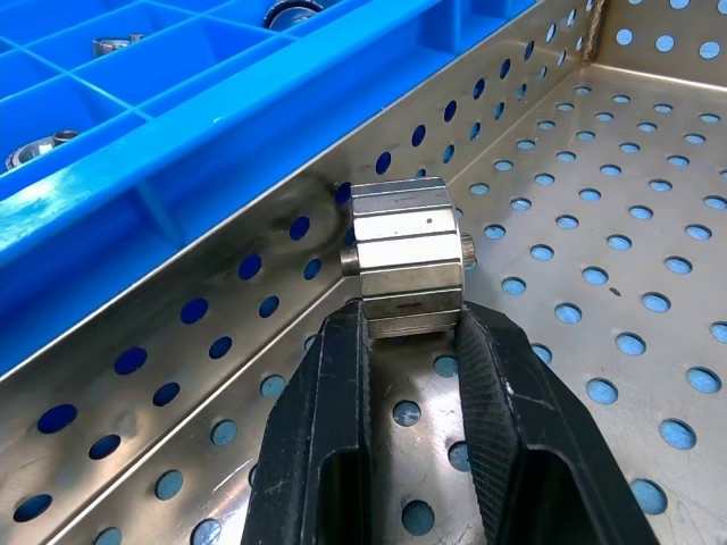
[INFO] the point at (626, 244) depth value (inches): 4.8
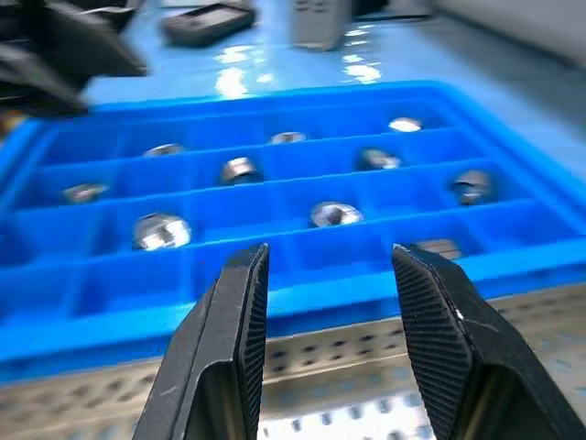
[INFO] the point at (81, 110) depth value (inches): 5.8
